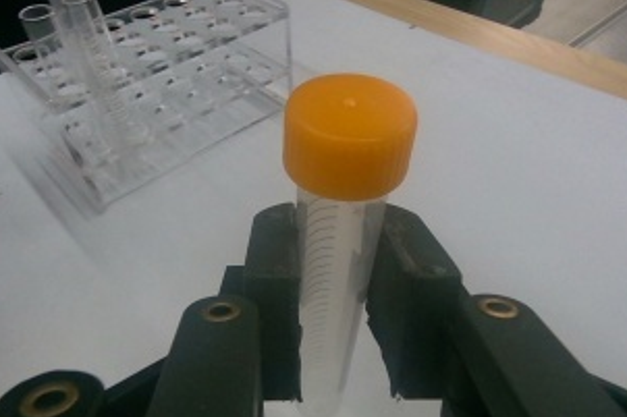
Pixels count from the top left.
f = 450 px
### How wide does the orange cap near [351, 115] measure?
1.7 centimetres.

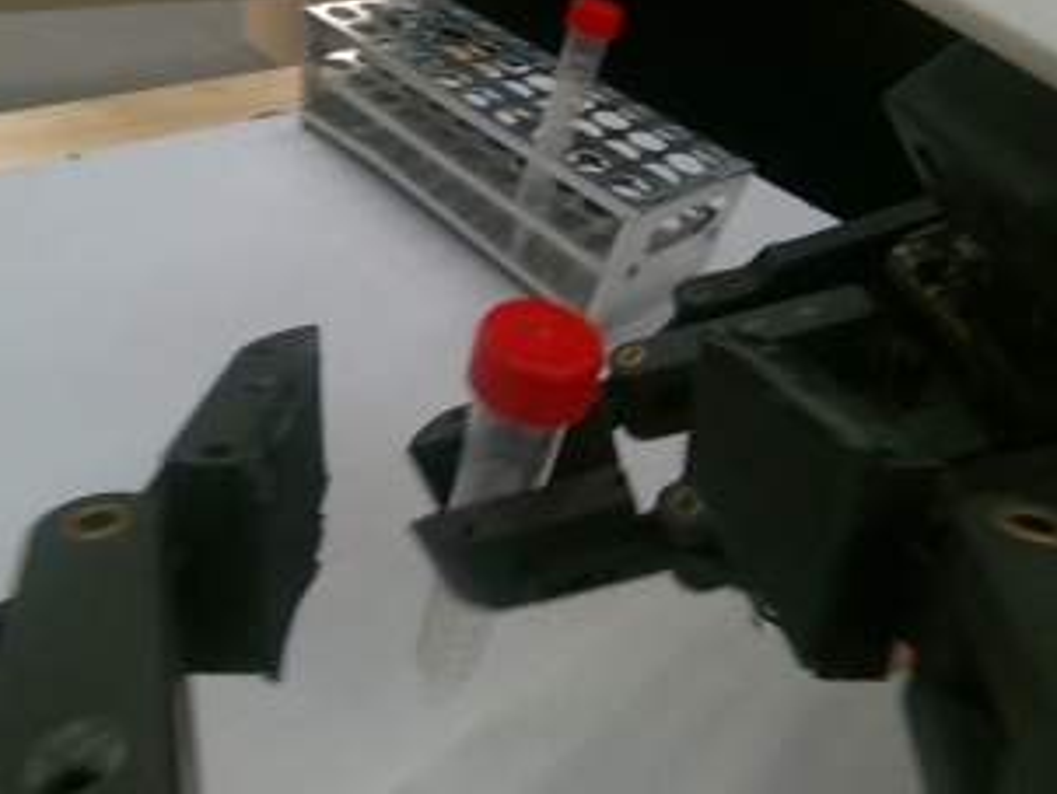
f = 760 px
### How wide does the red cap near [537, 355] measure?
2.0 centimetres.

